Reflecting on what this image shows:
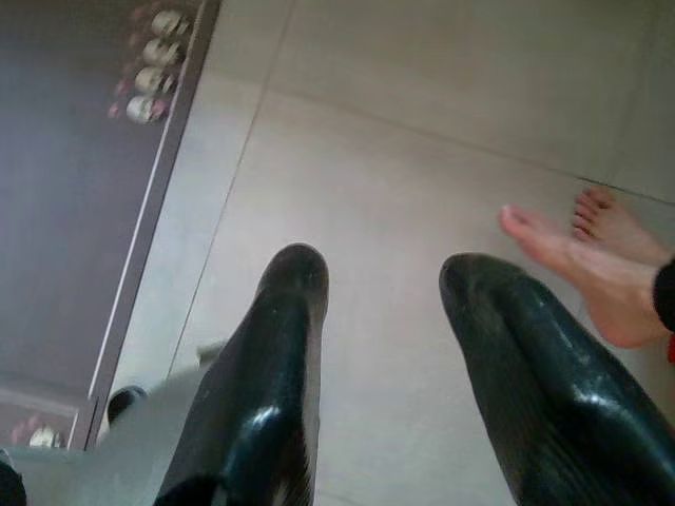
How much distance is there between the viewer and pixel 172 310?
66.4 cm

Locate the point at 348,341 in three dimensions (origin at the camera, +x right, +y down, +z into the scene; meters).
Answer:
(0.016, 0.141, 0.651)

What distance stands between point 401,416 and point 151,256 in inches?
18.08

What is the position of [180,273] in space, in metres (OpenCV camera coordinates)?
(-0.246, 0.039, 0.668)

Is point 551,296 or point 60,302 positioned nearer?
point 551,296

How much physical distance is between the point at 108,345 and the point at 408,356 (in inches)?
18.33

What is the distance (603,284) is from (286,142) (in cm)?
48.1

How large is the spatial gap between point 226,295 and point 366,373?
247 mm

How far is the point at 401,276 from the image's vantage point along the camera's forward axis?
0.654 meters

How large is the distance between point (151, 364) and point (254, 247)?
24.2 centimetres

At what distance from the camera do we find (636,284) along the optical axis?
0.476 metres

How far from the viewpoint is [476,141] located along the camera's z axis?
666 mm

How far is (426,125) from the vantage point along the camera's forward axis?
26.35 inches

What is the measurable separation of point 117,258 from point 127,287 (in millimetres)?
48

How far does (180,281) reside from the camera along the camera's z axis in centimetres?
66.7

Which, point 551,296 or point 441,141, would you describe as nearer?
point 551,296

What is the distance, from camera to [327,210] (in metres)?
0.666

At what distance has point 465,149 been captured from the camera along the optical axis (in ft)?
2.181

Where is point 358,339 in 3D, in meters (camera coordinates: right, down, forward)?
(0.031, 0.139, 0.650)

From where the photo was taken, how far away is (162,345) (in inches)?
26.02
